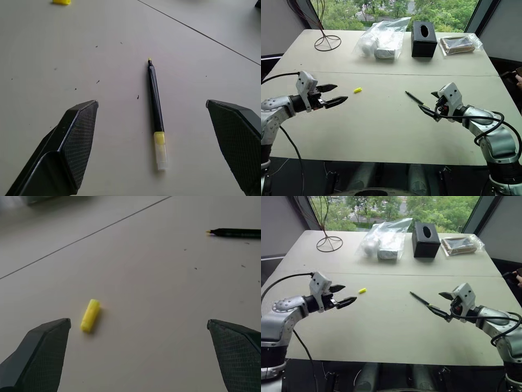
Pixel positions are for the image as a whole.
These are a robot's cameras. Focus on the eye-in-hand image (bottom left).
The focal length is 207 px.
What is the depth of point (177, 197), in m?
0.350
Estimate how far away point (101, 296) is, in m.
0.227
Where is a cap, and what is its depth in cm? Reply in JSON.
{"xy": [90, 314], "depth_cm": 20.3}
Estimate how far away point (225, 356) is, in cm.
8.7
